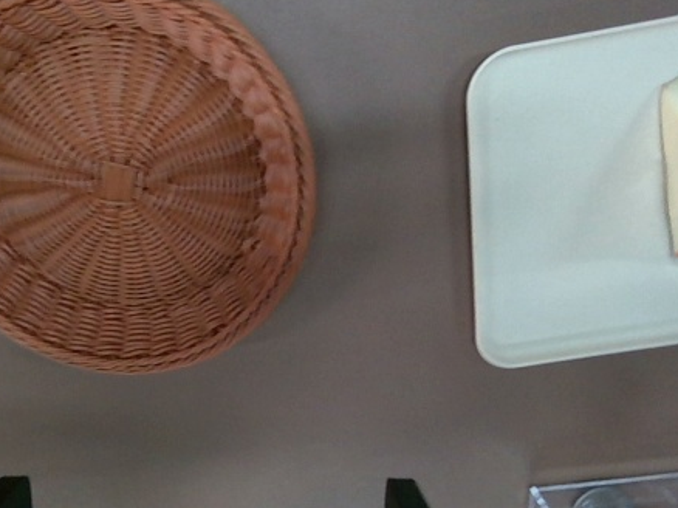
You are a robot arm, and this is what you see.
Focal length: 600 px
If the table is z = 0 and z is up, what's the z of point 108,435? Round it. Measured up from the table, point 108,435 is at 0.00 m.
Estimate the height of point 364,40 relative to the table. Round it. Point 364,40 is 0.00 m above the table.
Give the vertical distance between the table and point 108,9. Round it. Relative to the table, the height of point 108,9 is 0.03 m.
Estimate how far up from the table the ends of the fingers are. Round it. The fingertips are 0.34 m off the table.
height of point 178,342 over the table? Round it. Relative to the table, the height of point 178,342 is 0.04 m.
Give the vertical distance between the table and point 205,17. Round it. Point 205,17 is 0.06 m above the table.
